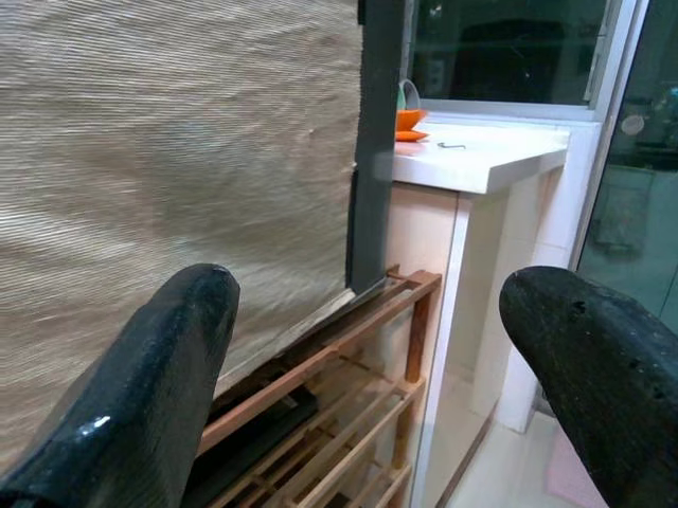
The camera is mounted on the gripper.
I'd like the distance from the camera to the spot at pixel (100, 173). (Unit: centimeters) 21.5 centimeters
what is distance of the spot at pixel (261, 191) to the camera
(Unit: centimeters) 30.3 centimeters
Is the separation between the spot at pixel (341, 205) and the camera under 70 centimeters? yes
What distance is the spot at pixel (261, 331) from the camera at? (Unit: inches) 13.1 inches
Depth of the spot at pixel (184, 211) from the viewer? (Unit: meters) 0.257 meters
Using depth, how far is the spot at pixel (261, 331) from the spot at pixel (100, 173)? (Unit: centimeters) 16.8 centimeters
